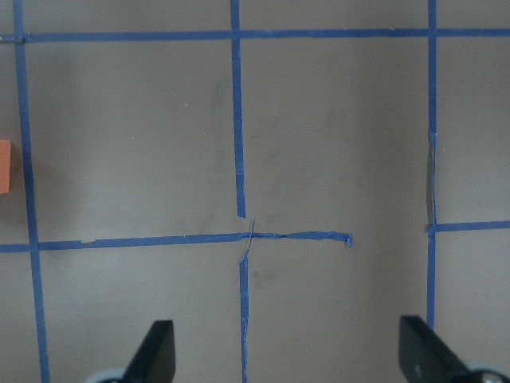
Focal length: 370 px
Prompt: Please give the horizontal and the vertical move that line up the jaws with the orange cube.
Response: Left 29.6 centimeters, then up 8.6 centimeters.

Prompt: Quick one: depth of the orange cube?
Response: 41.1 centimeters.

